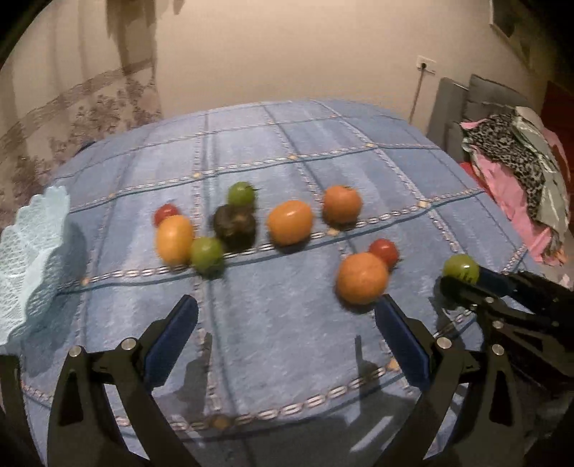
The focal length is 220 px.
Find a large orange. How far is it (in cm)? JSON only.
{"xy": [363, 276], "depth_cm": 14.1}
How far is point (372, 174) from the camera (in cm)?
26.0
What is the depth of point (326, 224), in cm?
20.9
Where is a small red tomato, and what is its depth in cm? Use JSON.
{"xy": [383, 248], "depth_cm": 16.7}
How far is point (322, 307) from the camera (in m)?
0.16
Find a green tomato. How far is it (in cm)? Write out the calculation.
Position in the image: (206, 255)
Opposite edges: (207, 237), (207, 272)
Size in pixels = 272 - 237 = 35 px
Physical size ~ 2.7 cm
Depth = focal length * physical size / size in pixels = 220 * 2.7 / 35 = 17.0 cm
